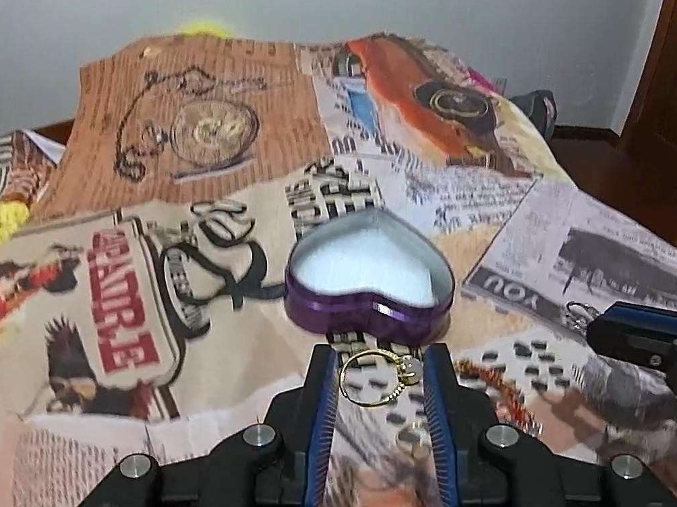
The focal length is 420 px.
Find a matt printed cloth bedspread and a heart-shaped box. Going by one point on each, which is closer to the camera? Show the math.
Matt printed cloth bedspread: pixel (220, 142), depth ≈ 52.8 cm
Heart-shaped box: pixel (369, 285), depth ≈ 24.4 cm
Depths: 24.4 < 52.8
Answer: heart-shaped box
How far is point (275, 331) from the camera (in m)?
0.235
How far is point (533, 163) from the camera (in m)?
0.650
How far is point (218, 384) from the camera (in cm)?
21.2
